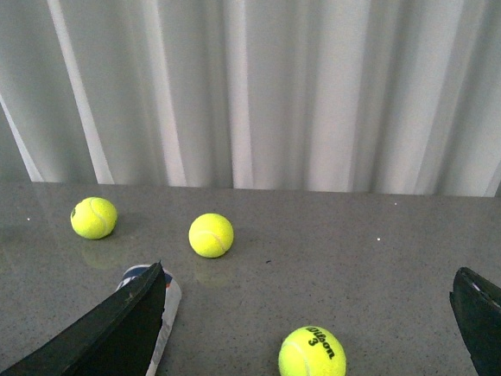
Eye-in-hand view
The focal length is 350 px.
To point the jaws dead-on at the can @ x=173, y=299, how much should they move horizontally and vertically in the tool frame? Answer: 14.0 cm left, then 26.5 cm down
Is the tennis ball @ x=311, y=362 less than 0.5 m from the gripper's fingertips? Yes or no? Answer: Yes
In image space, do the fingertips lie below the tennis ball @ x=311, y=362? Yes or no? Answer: No
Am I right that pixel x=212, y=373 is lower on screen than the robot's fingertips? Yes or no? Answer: Yes
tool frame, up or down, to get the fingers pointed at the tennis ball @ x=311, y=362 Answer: Down
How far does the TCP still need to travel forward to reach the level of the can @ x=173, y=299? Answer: 24.0 cm
